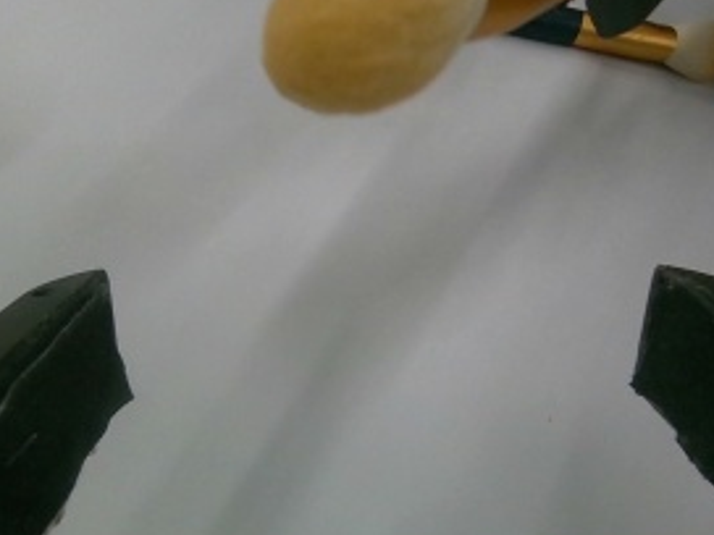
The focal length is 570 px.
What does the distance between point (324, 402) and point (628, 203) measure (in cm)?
15.8

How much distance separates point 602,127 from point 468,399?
0.156 meters

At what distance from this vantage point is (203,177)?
0.730ft

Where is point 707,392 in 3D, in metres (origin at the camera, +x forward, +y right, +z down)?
(0.080, 0.047, 0.017)

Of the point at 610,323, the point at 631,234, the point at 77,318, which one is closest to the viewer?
the point at 77,318

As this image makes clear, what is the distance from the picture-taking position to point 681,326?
0.276ft

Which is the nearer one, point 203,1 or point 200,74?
point 200,74

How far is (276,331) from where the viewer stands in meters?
0.194

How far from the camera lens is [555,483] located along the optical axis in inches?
7.20

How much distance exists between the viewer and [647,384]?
9.0cm

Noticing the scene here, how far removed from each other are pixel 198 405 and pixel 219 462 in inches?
0.76

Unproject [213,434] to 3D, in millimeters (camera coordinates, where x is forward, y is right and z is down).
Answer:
(174, -44, 51)

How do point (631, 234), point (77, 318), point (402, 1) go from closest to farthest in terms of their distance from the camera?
point (77, 318), point (402, 1), point (631, 234)

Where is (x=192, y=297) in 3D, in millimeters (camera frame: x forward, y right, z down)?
(196, -58, 10)

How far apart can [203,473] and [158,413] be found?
0.93 inches

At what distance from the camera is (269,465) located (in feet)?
0.564

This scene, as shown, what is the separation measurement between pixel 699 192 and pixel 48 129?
0.917 ft

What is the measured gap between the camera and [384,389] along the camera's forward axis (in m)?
0.190

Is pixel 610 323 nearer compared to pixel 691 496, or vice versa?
pixel 691 496

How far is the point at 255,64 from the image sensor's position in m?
0.260

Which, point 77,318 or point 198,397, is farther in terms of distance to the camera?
point 198,397

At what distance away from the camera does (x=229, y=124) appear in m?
0.239

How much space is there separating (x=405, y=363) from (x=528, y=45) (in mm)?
191
